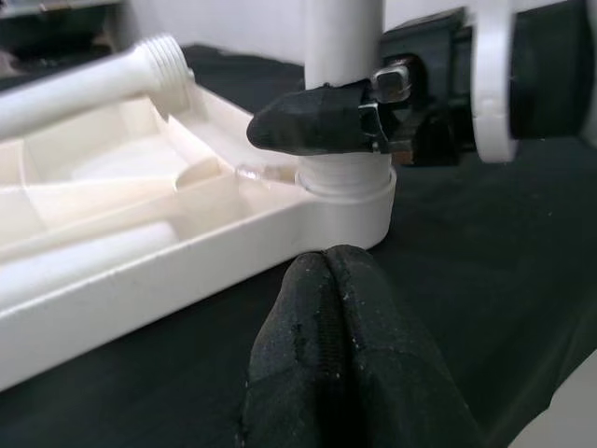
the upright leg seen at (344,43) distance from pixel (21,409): 19.7 cm
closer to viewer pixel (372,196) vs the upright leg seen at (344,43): the upright leg seen at (344,43)
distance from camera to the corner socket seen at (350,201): 19.6 cm
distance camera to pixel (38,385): 16.6 cm
